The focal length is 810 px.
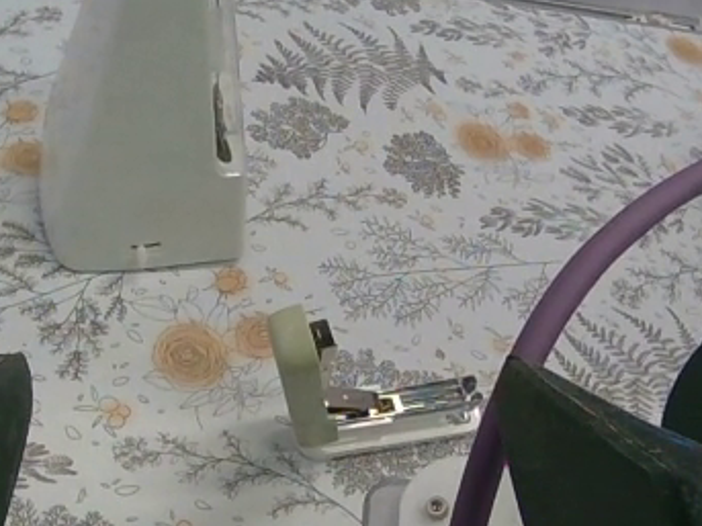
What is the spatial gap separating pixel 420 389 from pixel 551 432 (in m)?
0.29

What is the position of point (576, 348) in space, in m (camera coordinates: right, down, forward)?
(0.136, 0.053, 0.504)

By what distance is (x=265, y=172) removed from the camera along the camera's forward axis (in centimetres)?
51.3

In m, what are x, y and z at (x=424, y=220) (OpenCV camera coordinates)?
(0.047, -0.028, 0.531)

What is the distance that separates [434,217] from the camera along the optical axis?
1.757ft

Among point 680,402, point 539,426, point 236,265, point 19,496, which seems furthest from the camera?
point 236,265

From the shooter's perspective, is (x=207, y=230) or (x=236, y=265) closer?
(x=207, y=230)

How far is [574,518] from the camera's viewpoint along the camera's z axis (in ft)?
0.38

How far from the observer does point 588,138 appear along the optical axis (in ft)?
2.10

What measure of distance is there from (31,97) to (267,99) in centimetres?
15.7

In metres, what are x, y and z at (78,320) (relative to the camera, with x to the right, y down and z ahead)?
(-0.143, 0.030, 0.409)

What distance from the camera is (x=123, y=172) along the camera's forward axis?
15.18 inches

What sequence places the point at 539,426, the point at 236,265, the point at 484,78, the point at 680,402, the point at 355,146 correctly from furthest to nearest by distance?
the point at 484,78, the point at 355,146, the point at 236,265, the point at 680,402, the point at 539,426

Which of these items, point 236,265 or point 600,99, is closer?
point 236,265

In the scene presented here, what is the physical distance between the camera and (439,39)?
0.66 metres

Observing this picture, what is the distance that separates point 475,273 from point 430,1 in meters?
0.29

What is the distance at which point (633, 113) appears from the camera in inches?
26.70

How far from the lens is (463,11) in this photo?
697 mm

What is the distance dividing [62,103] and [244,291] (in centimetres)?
14.2

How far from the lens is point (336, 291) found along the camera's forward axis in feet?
1.55

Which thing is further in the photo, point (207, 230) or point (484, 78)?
point (484, 78)

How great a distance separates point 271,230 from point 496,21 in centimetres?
33.2

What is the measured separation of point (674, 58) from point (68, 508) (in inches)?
25.57
